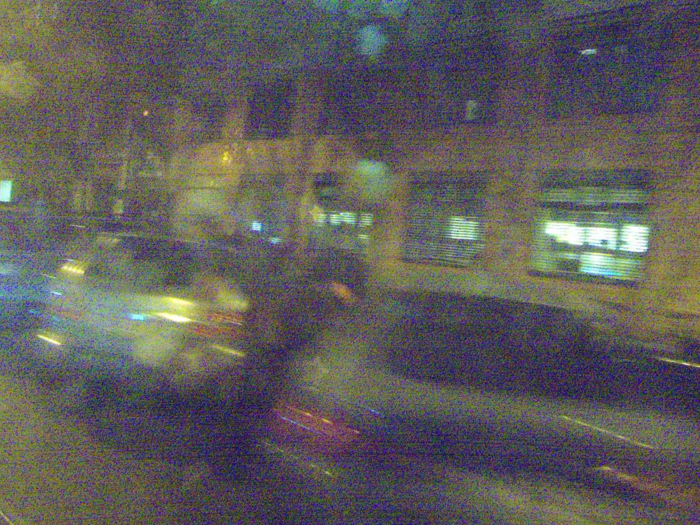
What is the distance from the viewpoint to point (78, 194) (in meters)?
23.6

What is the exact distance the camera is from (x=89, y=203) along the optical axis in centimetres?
2318

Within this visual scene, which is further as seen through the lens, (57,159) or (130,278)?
(57,159)

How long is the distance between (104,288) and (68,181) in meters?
25.3

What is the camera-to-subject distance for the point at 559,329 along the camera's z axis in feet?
6.44

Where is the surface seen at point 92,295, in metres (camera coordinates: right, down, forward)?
(-1.99, 0.25, 3.43)

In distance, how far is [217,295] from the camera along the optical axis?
3.43 meters

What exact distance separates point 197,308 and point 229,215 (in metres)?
14.1

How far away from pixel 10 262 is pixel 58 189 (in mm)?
23740

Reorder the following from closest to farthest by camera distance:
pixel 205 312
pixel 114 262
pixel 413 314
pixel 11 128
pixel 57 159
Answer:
pixel 413 314 < pixel 205 312 < pixel 114 262 < pixel 11 128 < pixel 57 159

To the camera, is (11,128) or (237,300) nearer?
(237,300)

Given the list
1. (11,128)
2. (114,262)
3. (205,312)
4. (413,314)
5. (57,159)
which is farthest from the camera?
(57,159)

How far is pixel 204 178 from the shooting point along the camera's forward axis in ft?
59.3

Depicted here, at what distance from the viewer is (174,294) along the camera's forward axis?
3.41 meters

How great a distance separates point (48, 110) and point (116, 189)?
10235mm

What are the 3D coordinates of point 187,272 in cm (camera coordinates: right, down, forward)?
(-132, 8, 358)

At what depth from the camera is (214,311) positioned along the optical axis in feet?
11.1

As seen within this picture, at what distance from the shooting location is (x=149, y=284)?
341cm

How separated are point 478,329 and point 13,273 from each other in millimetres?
4991

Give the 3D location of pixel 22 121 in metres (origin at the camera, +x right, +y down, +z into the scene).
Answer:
(-13.52, -5.58, 18.67)

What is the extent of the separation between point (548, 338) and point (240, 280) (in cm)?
247

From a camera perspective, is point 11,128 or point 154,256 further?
point 11,128

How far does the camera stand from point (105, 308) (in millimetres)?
3384
